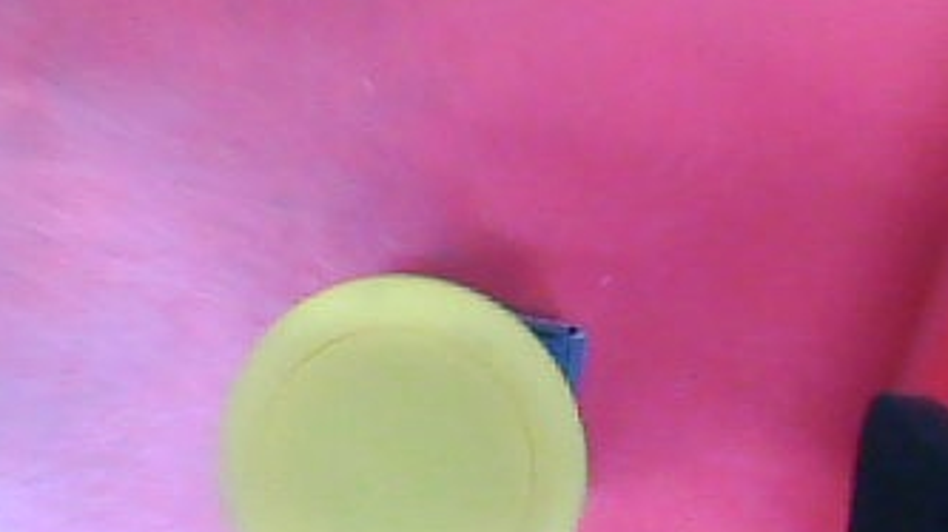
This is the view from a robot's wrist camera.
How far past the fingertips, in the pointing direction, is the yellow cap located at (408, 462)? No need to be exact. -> 3 cm
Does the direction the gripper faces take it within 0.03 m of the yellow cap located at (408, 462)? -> yes
